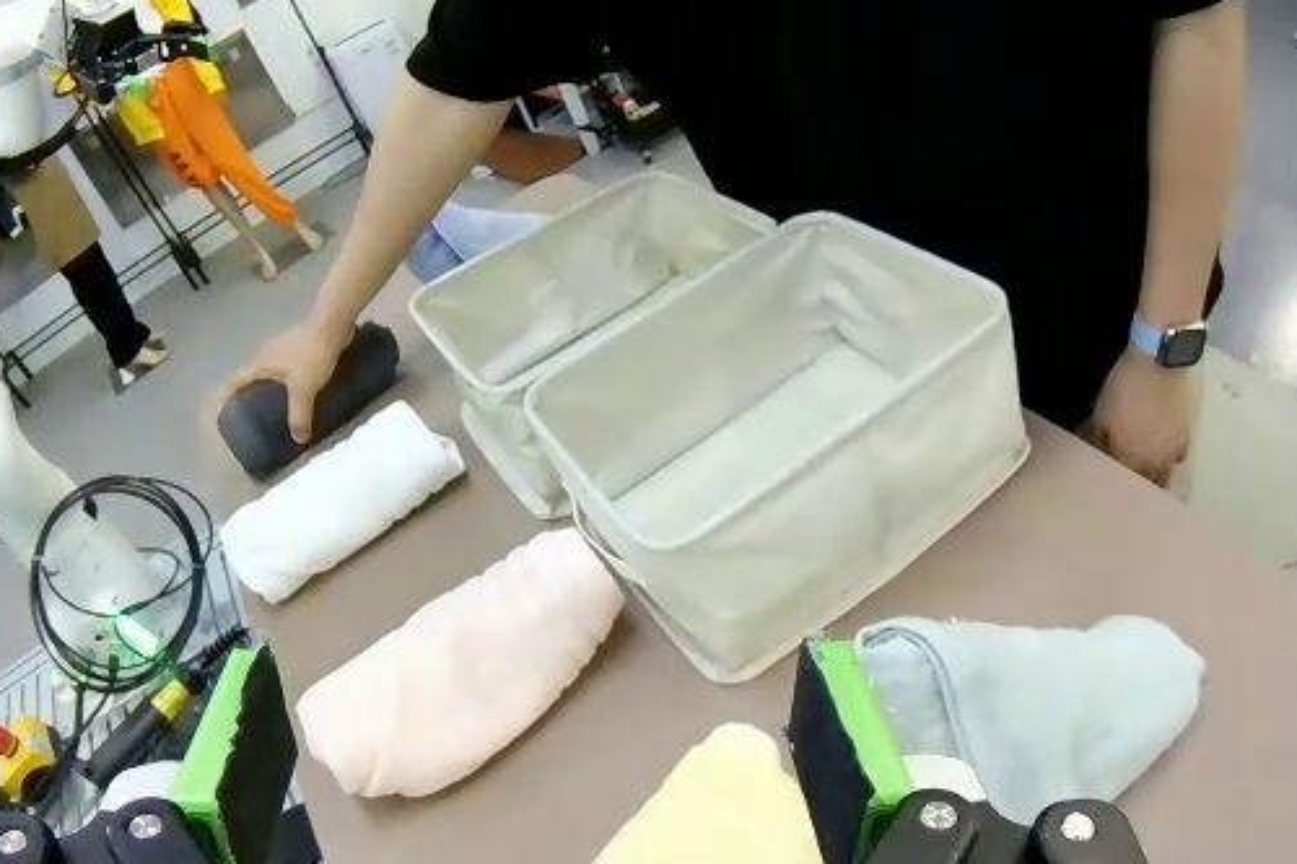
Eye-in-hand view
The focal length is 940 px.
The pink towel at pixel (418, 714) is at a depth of 57.6 centimeters.
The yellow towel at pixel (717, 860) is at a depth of 42.9 centimeters.
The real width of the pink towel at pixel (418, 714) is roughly 10.7 centimeters.
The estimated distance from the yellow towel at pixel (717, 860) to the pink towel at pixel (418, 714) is 22.5 centimeters.
